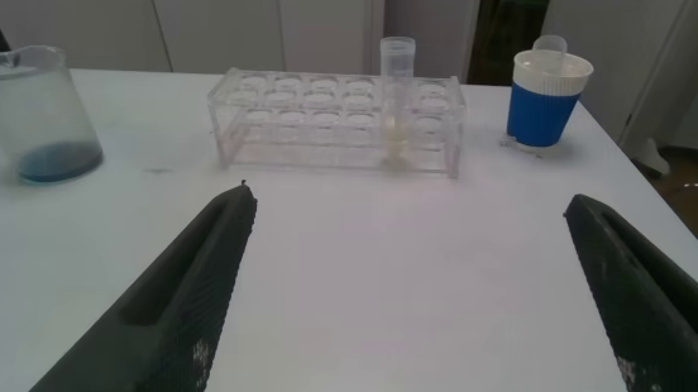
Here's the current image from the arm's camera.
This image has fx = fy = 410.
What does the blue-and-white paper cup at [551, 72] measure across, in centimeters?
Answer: 6.5
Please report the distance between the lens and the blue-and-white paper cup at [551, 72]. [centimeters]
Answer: 40.6
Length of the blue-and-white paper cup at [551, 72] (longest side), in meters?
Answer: 0.098
